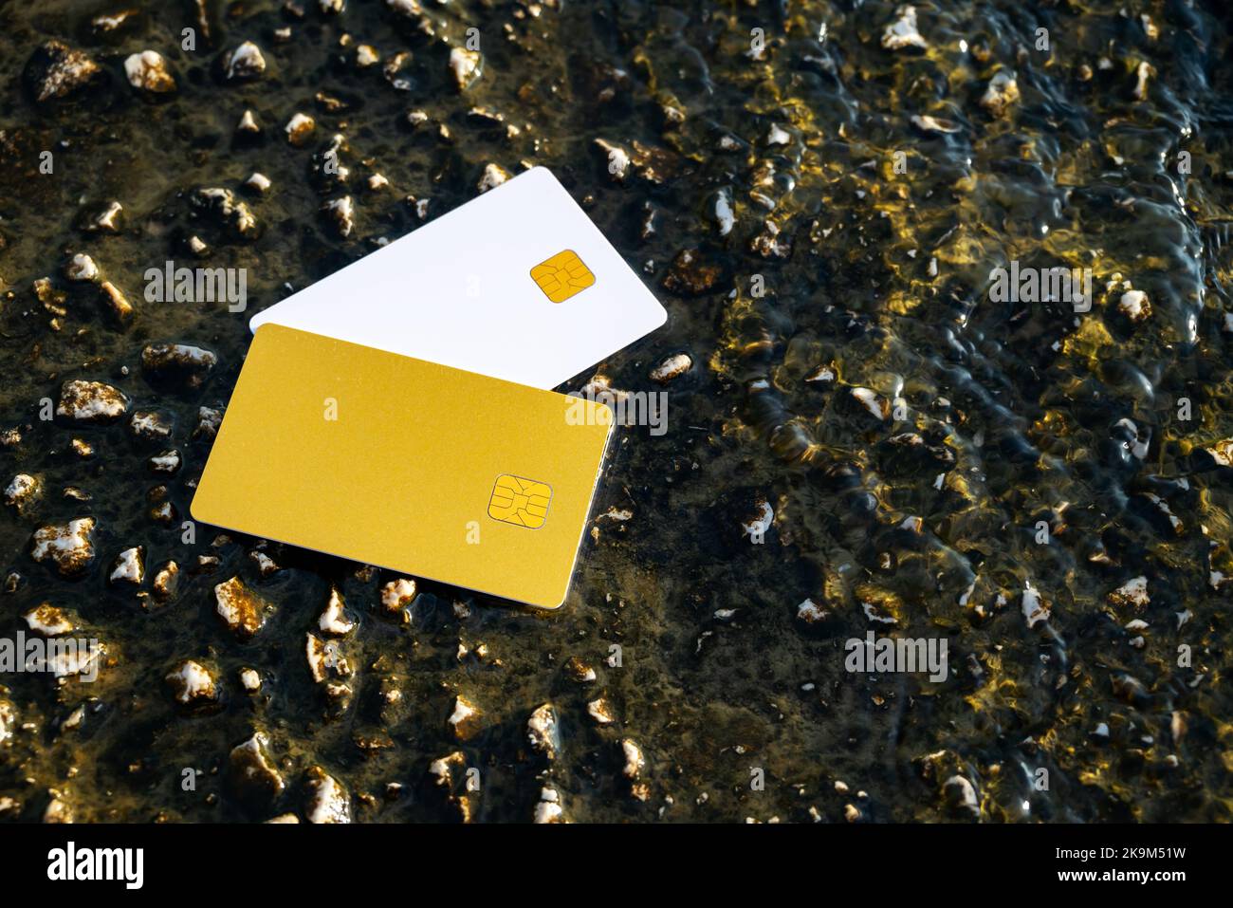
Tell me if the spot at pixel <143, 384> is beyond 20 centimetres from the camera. Yes.
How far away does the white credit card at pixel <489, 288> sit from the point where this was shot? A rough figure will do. About 38 centimetres.
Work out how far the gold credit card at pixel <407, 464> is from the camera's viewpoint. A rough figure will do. About 36 centimetres.
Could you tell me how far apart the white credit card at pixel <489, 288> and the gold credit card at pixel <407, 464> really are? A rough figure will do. About 5 centimetres.
